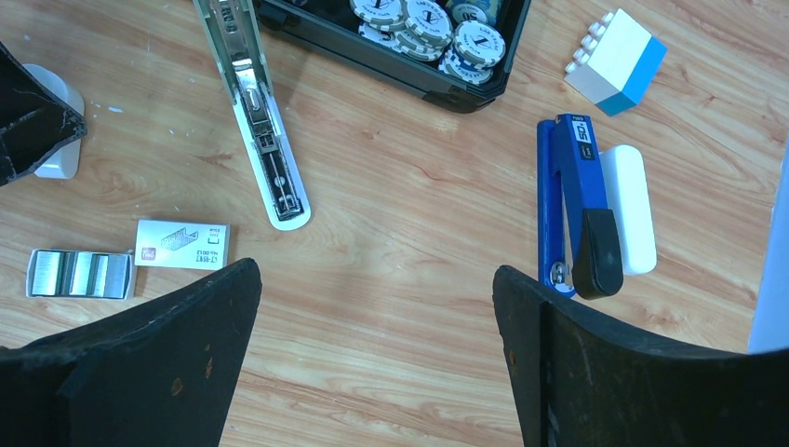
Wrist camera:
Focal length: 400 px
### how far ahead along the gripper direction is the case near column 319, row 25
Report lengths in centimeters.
18.5 centimeters

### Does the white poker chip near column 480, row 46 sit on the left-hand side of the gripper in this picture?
No

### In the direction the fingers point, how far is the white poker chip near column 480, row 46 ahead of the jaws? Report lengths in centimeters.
19.9 centimeters

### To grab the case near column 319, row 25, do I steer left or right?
Left

